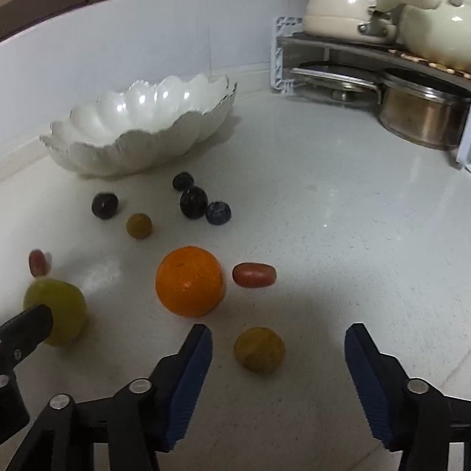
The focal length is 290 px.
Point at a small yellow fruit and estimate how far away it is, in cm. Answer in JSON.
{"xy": [259, 349], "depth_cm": 15.0}
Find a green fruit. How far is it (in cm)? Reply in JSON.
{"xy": [65, 300], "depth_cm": 14.7}
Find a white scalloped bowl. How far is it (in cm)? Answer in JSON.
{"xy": [130, 131], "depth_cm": 23.7}
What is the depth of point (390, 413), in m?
0.065
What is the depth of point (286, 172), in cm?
31.5
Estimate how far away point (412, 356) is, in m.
0.165
